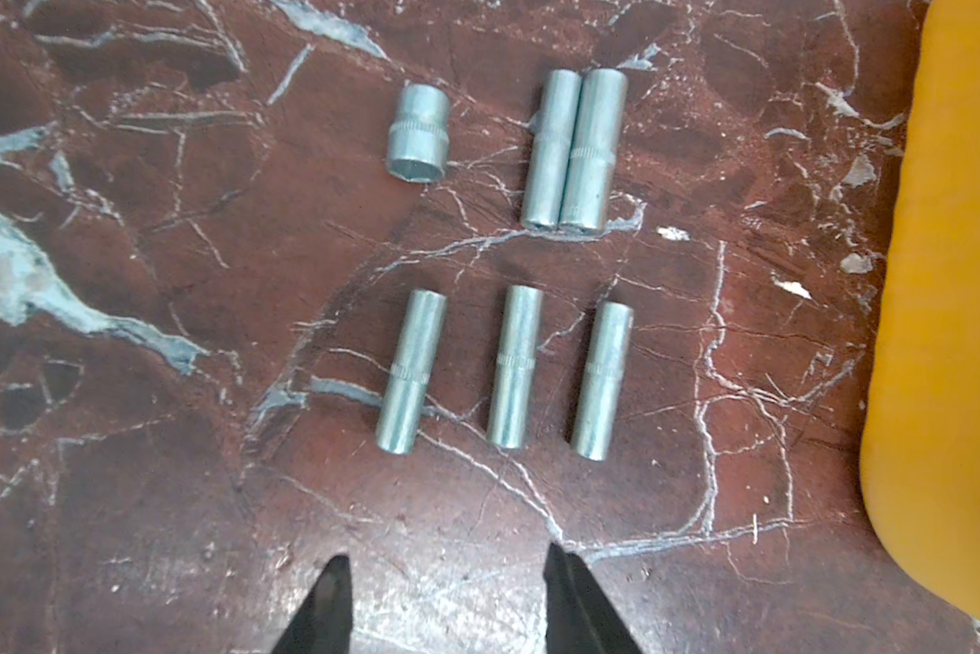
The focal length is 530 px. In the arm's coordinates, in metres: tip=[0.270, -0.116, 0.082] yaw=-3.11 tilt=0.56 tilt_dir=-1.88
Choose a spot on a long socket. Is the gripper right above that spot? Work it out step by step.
Long socket: pixel (424, 309)
Where the gripper would land: (406, 464)
Gap right in the picture ~ 0.004 m
Gap up in the picture ~ 0.045 m
Picture right, in the arm's axes = (cos(yaw), sin(yaw)) = (cos(-3.11), sin(-3.11)) = (-1.000, -0.032)
Picture up, in the arm's axes = (-sin(yaw), cos(yaw)) = (0.032, -1.000)
Move = gap right * picture right + gap up * picture up = 0.004 * (-1.000, -0.032) + 0.045 * (0.032, -1.000) = (-0.003, -0.045) m
Target = tip + move = (0.270, -0.116) + (-0.003, -0.045) = (0.267, -0.161) m
Length of the move = sqrt((-0.003)**2 + (-0.045)**2) = 0.045 m
Lined up (within 0.02 m)? 0.045 >= 0.02, so no
